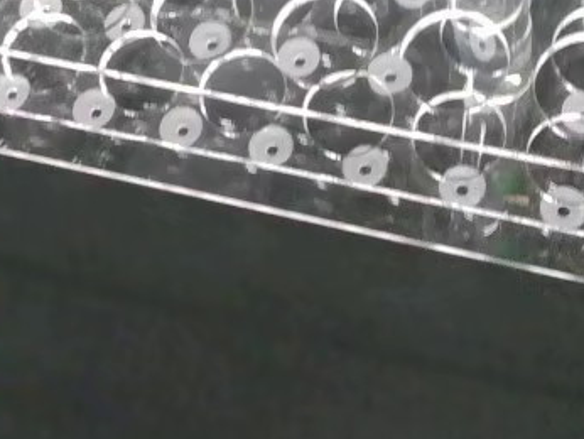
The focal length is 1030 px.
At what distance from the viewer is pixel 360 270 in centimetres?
24.1

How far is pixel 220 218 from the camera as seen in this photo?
0.251 metres

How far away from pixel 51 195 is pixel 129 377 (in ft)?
0.170

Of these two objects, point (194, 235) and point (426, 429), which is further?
point (194, 235)

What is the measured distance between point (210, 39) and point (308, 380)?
8.5 centimetres

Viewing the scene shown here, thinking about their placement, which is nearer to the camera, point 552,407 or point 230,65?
point 552,407

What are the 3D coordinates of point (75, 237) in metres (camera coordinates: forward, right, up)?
(0.255, -0.053, -0.004)

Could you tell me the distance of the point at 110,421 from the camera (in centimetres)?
23.8

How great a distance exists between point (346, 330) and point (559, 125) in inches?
2.63

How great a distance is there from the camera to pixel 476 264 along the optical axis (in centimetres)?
23.7

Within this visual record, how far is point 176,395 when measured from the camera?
0.781 ft

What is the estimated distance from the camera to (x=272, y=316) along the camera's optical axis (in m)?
0.241

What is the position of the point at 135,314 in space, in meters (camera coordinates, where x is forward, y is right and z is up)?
(0.246, -0.037, -0.023)

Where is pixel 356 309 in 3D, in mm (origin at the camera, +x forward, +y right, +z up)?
(238, 15, -21)

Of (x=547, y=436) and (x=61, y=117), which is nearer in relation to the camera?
(x=547, y=436)

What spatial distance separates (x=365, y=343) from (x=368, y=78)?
0.062 metres

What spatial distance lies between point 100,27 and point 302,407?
0.104 meters

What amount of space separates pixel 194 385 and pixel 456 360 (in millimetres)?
60

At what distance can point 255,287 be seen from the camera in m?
0.244

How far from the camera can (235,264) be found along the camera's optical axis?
24.7 cm

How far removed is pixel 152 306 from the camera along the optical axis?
24.6cm
